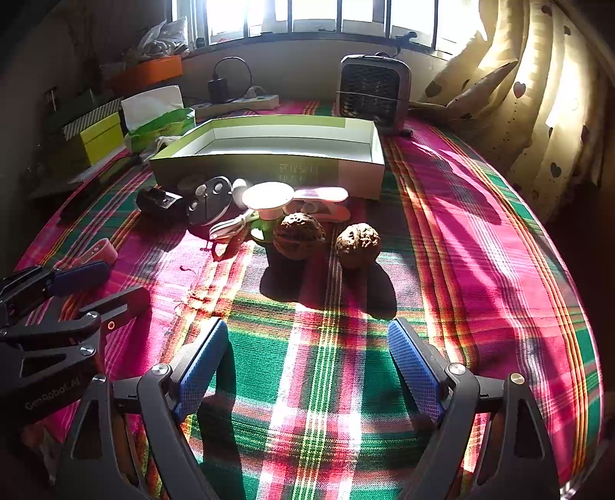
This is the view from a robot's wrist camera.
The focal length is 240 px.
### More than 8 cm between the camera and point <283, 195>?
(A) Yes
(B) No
(A)

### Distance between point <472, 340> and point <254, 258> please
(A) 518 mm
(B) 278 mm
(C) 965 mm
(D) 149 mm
(D)

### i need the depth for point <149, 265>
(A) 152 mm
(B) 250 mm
(A)

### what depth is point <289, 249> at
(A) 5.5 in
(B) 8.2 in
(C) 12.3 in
(A)

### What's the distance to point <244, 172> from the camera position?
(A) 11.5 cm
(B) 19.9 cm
(B)

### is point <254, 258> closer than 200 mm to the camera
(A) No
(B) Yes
(B)

